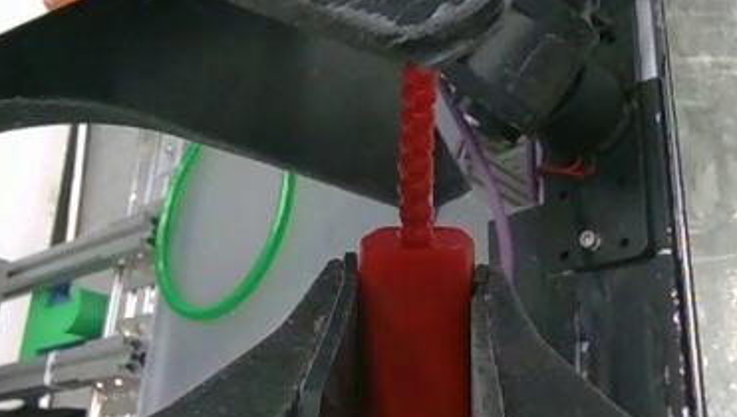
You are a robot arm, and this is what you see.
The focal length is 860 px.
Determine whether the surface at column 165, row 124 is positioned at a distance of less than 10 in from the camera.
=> Yes
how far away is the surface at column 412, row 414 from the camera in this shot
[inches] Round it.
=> 5
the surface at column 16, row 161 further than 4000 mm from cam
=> No
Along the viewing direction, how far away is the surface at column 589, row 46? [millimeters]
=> 441
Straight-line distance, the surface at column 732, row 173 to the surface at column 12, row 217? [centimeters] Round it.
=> 240
